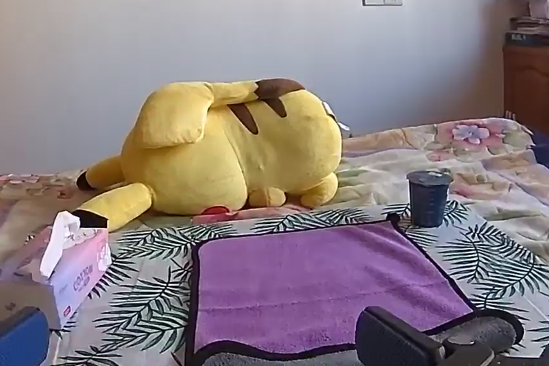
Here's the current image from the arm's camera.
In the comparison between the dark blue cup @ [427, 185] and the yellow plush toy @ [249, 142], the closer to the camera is the dark blue cup.
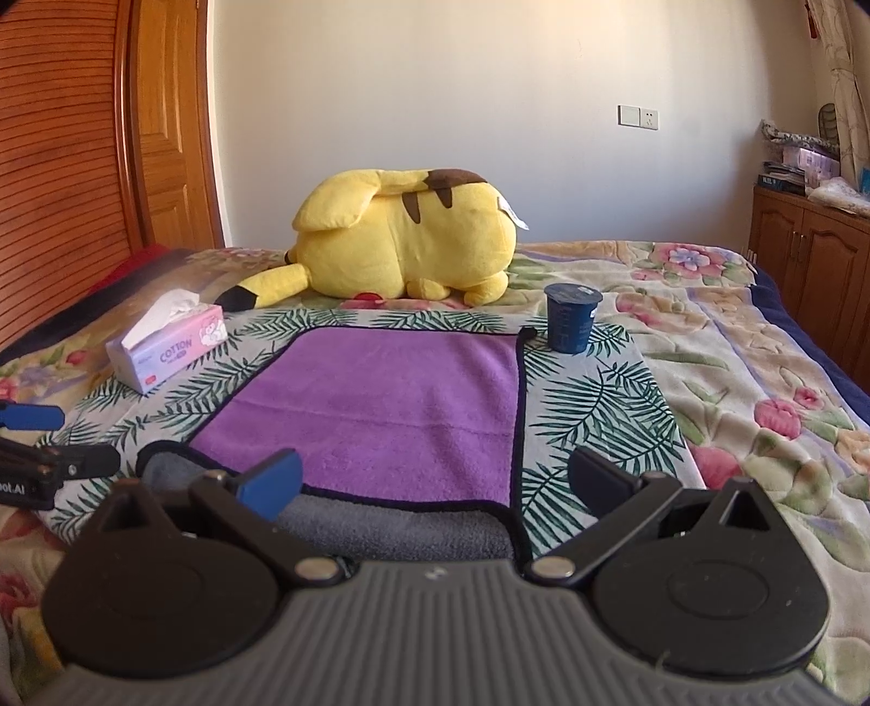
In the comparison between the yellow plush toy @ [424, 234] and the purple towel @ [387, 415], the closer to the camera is the purple towel.
